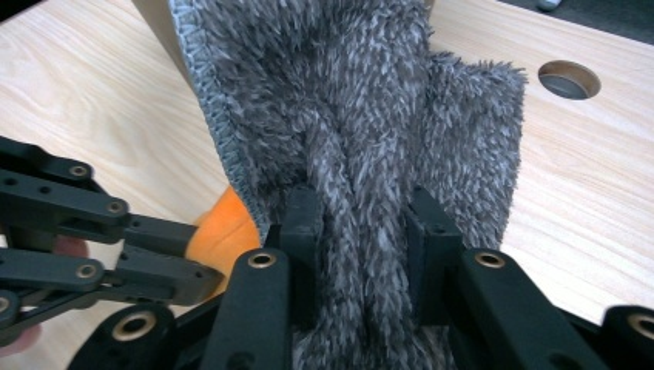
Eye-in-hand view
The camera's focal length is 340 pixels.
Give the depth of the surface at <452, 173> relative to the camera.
About 0.121 meters
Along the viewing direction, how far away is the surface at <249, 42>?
About 0.085 meters
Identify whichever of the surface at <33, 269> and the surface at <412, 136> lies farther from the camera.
The surface at <33, 269>
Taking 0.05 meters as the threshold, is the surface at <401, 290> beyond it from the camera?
Yes
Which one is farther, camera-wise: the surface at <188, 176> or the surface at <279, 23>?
The surface at <188, 176>
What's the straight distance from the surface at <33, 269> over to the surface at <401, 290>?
About 0.136 meters
